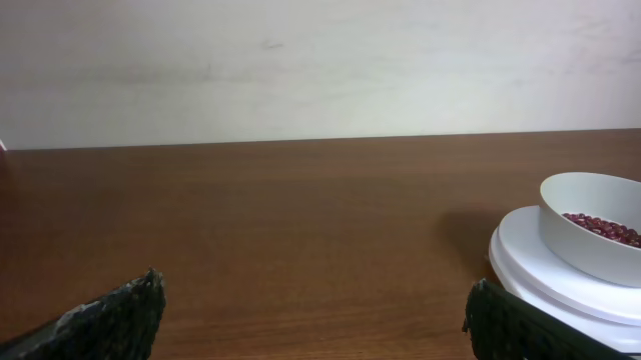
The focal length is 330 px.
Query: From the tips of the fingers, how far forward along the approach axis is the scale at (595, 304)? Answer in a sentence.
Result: Counting only the direction the gripper points, the scale at (595, 304) is ahead of the jaw tips by 4.4 inches.
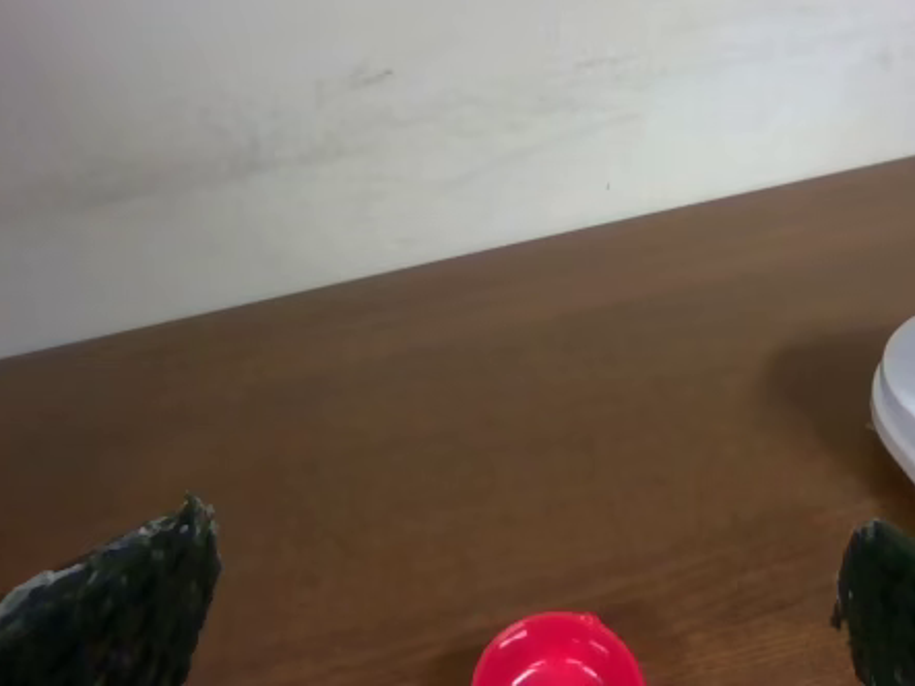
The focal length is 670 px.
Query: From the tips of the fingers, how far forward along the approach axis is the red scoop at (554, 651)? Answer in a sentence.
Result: Counting only the direction the gripper points, the red scoop at (554, 651) is ahead of the jaw tips by 3.7 inches.
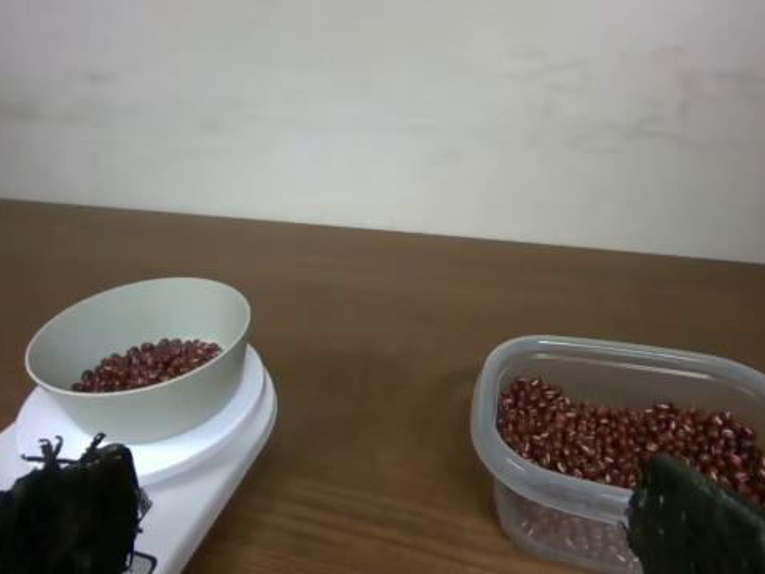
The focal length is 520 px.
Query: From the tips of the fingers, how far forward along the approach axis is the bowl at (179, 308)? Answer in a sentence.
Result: Counting only the direction the gripper points, the bowl at (179, 308) is ahead of the jaw tips by 9.4 inches.
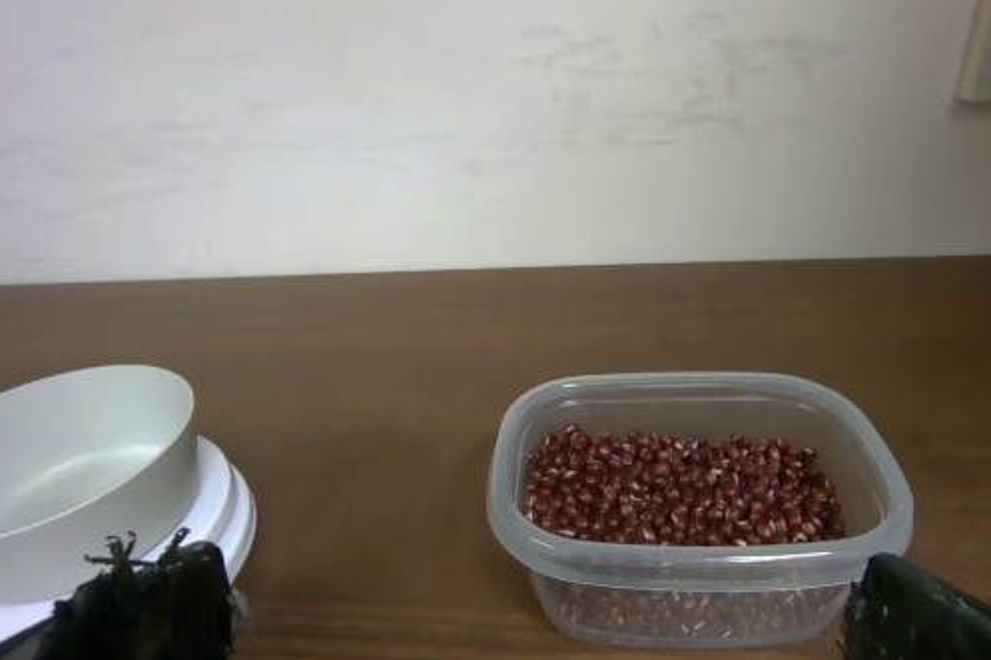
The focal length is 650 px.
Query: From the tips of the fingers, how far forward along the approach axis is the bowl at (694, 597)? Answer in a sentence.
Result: Counting only the direction the gripper points, the bowl at (694, 597) is ahead of the jaw tips by 3.9 inches.
